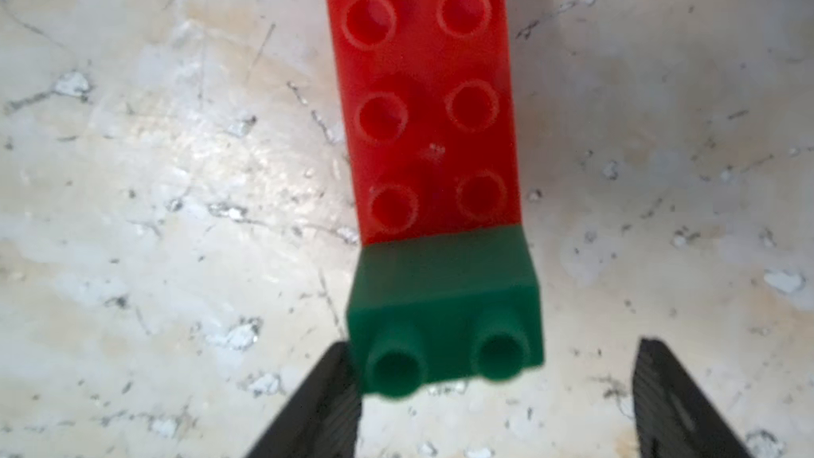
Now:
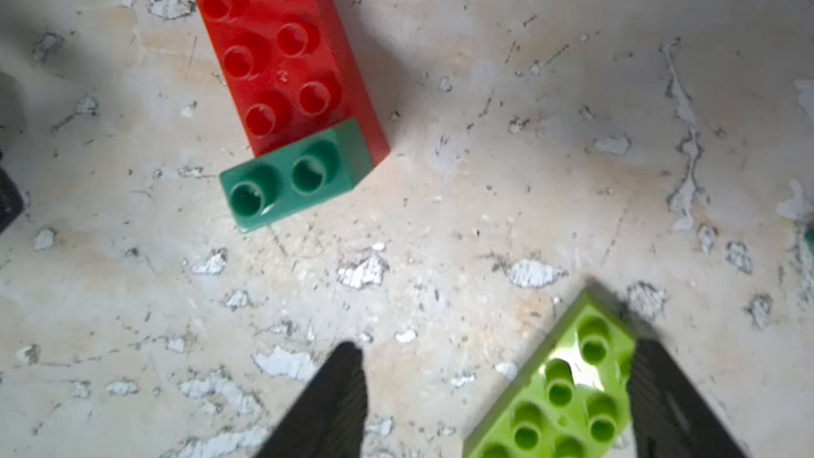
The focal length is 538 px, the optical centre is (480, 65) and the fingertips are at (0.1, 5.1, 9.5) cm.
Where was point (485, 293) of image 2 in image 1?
[588, 419]
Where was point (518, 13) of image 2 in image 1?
[727, 103]
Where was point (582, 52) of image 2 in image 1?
[785, 168]
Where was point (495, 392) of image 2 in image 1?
out of view
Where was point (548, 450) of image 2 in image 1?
out of view
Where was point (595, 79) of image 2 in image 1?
[789, 202]
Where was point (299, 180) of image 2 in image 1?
[486, 359]
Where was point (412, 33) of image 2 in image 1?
[587, 95]
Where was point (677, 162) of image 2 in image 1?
out of view
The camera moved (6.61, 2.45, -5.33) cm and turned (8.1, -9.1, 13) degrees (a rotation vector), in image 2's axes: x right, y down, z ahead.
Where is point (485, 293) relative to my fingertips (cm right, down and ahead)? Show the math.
Same point in image 1: (588, 419)
Lens distortion: small
Without the rotation = (588, 419) rotated by (-8.1, 9.1, -13) degrees = (801, 516)
Shift in x = 801 − 485 = 316 px
Pixels from centre = 801 − 480 = 321 px
Depth = (focal length × move right − pixels from centre × move ahead) / shift = (538 × 6.61 − 321 × (-5.33)) / 316 = (3556.18 − (-1710.93)) / 316 = 5267.11 / 316 = 16.7 cm
Right of the camera ≈ 0.1 cm
Down from the camera ≈ 6.6 cm
From the fingertips = (right, down, depth) − fingertips = (0.1, 6.6, 16.7) − (0.1, 5.1, 9.5) = (0.0, 1.5, 7.2) cm
Between the fingers? no
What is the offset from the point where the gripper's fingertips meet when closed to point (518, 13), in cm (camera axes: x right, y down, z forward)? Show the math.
Same point in image 1: (727, 103)
Lens distortion: small
Without the rotation = (727, 103) rotated by (-8.1, 9.1, -13) degrees = (855, 114)
Shift in x = 855 − 518 = 337 px
Pixels from centre = 855 − 480 = 375 px
Depth = (focal length × move right − pixels from centre × move ahead) / shift = (538 × 6.61 − 375 × (-5.33)) / 337 = (3556.18 − (-1998.75)) / 337 = 5554.93 / 337 = 16.5 cm
Right of the camera = (x − centre x) × depth / focal length = (518 − 480) × 16.5 / 538 = 1.2 cm
Down from the camera = (y − centre y) × depth / focal length = (13 − 65) × 16.5 / 538 = -1.6 cm
From the fingertips = (right, down, depth) − fingertips = (1.2, -1.6, 16.5) − (0.1, 5.1, 9.5) = (1.1, -6.7, 7.0) cm
Between the fingers? no
